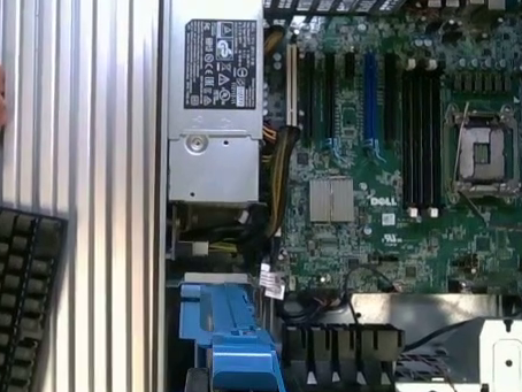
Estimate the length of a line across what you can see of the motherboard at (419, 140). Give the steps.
Actual size ≈ 28.7 cm
Edges: (419, 10), (419, 292)
Size in pixels = 292 - 10 = 282 px
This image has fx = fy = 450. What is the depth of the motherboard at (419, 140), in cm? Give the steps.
Depth = focal length × actual size / size in pixels = 450 × 28.7 / 282 = 45.8 cm
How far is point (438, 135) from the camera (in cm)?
45.4
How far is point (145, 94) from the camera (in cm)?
48.7
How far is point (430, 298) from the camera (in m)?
0.468
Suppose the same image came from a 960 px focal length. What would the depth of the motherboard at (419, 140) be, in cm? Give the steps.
Depth = focal length × actual size / size in pixels = 960 × 28.7 / 282 = 97.7 cm
